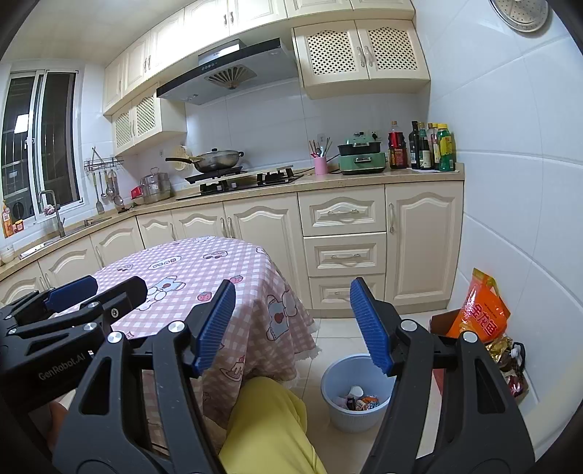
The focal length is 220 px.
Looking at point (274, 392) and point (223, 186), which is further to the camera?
point (223, 186)

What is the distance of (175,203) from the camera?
1218 millimetres

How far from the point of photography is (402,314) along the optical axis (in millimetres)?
1107

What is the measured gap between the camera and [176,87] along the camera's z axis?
3.612 ft

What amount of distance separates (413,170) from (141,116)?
2007 millimetres

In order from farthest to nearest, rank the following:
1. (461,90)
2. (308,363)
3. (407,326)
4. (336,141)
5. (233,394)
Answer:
(336,141)
(308,363)
(461,90)
(233,394)
(407,326)

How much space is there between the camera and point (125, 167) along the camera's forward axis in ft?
5.678

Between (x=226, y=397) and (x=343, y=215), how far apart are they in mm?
868

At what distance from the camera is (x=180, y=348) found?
0.064 meters

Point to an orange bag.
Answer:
[477,313]

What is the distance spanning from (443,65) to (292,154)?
1.148 m

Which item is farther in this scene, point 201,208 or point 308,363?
point 201,208

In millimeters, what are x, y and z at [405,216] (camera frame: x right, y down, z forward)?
(517, -38, 942)

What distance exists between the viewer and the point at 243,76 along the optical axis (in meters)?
1.251

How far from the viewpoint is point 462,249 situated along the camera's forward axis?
883mm

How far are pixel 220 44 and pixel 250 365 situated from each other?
5.285ft

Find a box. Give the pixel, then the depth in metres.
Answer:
[442,321], 0.794 metres

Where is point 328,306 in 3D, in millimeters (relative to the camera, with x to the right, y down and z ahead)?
(198, 456, 1188)

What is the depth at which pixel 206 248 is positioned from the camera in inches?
22.73

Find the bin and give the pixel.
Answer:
(333, 379)
